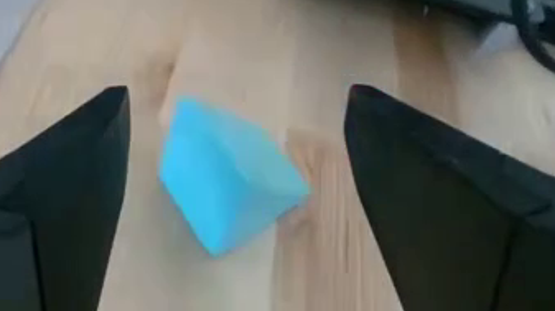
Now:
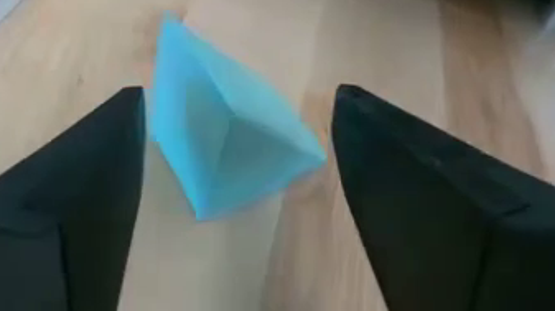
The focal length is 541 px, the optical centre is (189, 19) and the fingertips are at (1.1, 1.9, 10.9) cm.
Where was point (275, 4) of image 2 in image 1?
[254, 43]
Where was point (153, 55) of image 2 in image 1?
[157, 108]
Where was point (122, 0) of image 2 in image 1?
[114, 43]
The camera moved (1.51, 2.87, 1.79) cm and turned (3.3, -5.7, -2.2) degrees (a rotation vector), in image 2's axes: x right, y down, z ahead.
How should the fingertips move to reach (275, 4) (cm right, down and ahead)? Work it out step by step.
Same point in image 1: (254, 43)
Lens distortion: small
With the camera's turn undone = (254, 43) rotated by (-3.3, 5.7, 2.2) degrees = (308, 79)
Parallax in y = 79 - 4 = 75 px
Pixels from centre = 79 - 19 = 60 px
Depth = (focal length × move down - pixels from centre × move ahead) / parallax = (541 × 2.87 - 60 × 1.79) / 75 = (1552.67 - 107.4) / 75 = 1445.27 / 75 = 19.3 cm
Right of the camera = (x - centre x) × depth / focal length = (275 - 189) × 19.3 / 541 = 3.1 cm
Down from the camera = (y - centre y) × depth / focal length = (4 - 19) × 19.3 / 541 = -0.5 cm
Offset = (right, down, depth) - fingertips = (3.1, -0.5, 19.3) - (1.1, 1.9, 10.9) = (2.0, -2.4, 8.4) cm
Between the fingers? no
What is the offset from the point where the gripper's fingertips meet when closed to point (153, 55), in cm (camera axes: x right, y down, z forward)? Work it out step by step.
Same point in image 1: (157, 108)
Lens distortion: small
With the camera's turn undone = (157, 108) rotated by (-3.3, 5.7, 2.2) degrees = (207, 140)
Parallax in y = 140 - 55 = 85 px
Pixels from centre = 140 - 19 = 121 px
Depth = (focal length × move down - pixels from centre × move ahead) / parallax = (541 × 2.87 - 121 × 1.79) / 85 = (1552.67 - 216.59) / 85 = 1336.08 / 85 = 15.7 cm
Right of the camera = (x - centre x) × depth / focal length = (153 - 189) × 15.7 / 541 = -1.0 cm
Down from the camera = (y - centre y) × depth / focal length = (55 - 19) × 15.7 / 541 = 1.0 cm
Offset = (right, down, depth) - fingertips = (-1.0, 1.0, 15.7) - (1.1, 1.9, 10.9) = (-2.1, -0.9, 4.8) cm
Between the fingers? no
